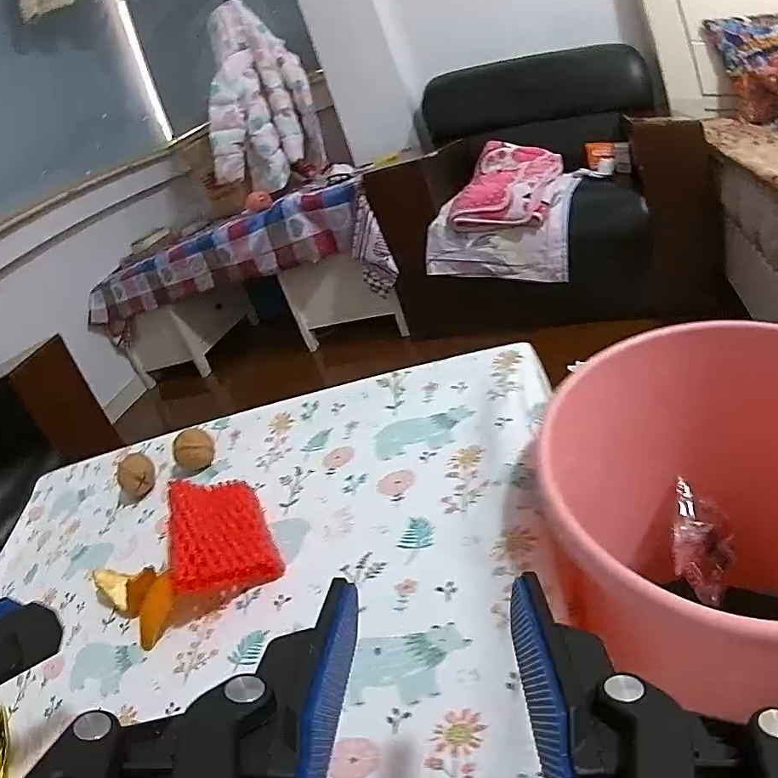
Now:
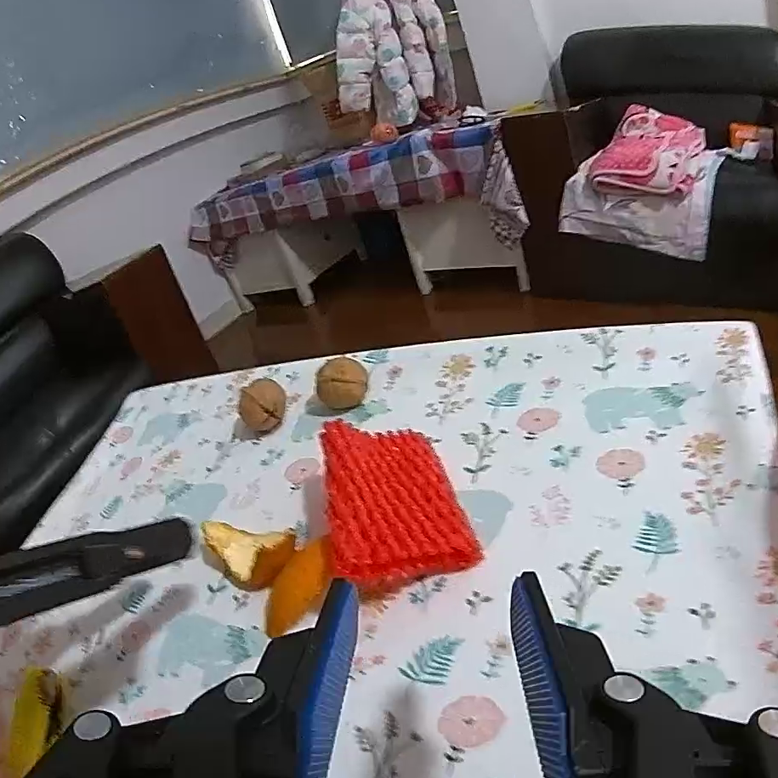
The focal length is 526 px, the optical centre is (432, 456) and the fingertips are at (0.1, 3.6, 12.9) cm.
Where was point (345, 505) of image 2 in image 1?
[179, 541]
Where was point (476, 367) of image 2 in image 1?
[295, 421]
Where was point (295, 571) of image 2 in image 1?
[153, 596]
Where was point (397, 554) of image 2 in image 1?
[215, 572]
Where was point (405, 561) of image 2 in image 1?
[222, 577]
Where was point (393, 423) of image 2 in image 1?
[228, 476]
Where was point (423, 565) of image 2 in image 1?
[239, 579]
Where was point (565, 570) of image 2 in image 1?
[345, 570]
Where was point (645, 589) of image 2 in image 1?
[403, 577]
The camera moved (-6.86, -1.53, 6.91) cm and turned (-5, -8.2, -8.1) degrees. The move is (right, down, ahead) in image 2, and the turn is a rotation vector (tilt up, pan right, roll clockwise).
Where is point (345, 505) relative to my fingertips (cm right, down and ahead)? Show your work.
Match in image 1: (179, 541)
Lens distortion: too large to triangulate
Estimated depth ≈ 21.6 cm
Right of the camera = (x - centre x) * depth / focal length = (345 - 432) * 21.6 / 526 = -3.6 cm
Down from the camera = (y - centre y) * depth / focal length = (505 - 456) * 21.6 / 526 = 2.0 cm
From the fingertips = (right, down, depth) - fingertips = (-3.6, 2.0, 21.6) - (0.1, 3.6, 12.9) = (-3.7, -1.6, 8.7) cm
If I closed now, would that point be between the fingertips? no
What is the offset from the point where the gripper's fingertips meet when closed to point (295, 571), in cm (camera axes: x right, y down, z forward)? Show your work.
Match in image 1: (153, 596)
Lens distortion: too large to triangulate
Estimated depth ≈ 21.8 cm
Right of the camera ≈ -5.9 cm
Down from the camera ≈ 5.0 cm
From the fingertips = (right, down, depth) - fingertips = (-5.9, 5.0, 21.8) - (0.1, 3.6, 12.9) = (-6.0, 1.4, 8.9) cm
If I closed now, would that point be between the fingertips? no
